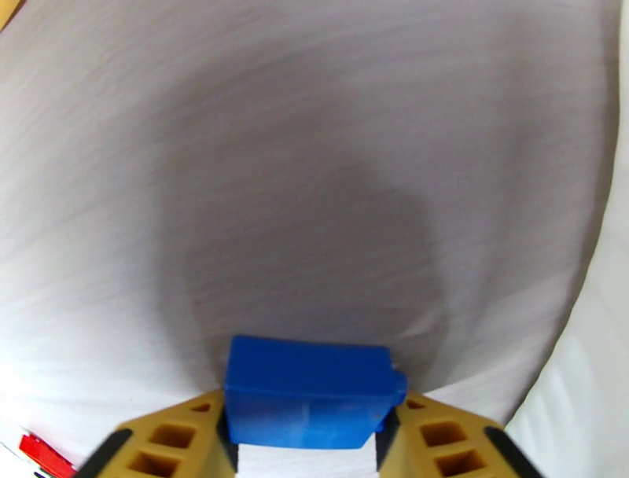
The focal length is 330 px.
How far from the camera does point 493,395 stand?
9.7cm

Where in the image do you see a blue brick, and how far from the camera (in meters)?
(310,396), 0.057 meters

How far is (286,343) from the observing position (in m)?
0.074

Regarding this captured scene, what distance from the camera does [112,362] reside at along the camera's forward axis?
8.2cm

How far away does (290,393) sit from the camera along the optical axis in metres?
0.056

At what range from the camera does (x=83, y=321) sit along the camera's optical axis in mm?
73

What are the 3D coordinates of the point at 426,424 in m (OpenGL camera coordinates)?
(0.028, -0.044, -0.067)

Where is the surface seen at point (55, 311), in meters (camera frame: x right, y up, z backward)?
(-0.075, -0.020, -0.072)

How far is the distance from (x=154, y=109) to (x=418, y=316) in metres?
0.068

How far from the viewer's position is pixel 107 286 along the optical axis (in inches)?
2.60

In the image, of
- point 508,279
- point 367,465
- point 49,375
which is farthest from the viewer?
point 367,465

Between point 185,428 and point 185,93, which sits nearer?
point 185,93

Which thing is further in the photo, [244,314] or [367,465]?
[367,465]

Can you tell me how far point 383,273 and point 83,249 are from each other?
6.6 centimetres

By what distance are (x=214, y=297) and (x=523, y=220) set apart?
0.067 meters

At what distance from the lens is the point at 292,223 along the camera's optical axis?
59 mm

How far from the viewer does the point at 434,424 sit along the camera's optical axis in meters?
0.068
